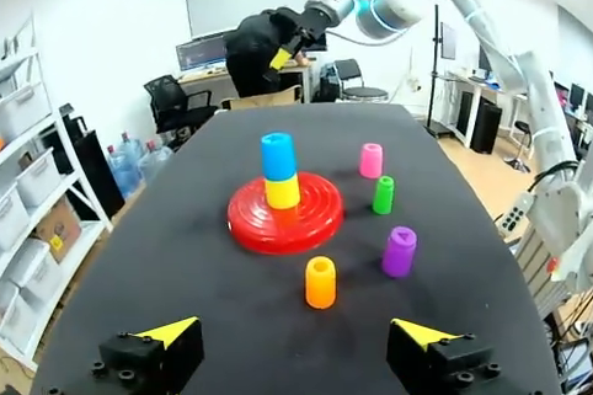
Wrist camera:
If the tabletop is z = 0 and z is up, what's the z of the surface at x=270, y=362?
Approx. 0 cm

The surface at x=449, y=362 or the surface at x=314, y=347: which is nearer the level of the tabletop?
The surface at x=314, y=347

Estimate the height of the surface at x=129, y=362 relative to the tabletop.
Approx. 18 cm

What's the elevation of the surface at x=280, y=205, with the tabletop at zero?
Approx. 3 cm

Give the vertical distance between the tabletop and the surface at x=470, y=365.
Approx. 17 cm

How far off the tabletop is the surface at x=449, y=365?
Approx. 17 cm

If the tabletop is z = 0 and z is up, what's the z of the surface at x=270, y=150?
Approx. 11 cm

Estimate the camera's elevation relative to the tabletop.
Approx. 25 cm

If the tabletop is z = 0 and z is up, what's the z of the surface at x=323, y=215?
Approx. 2 cm

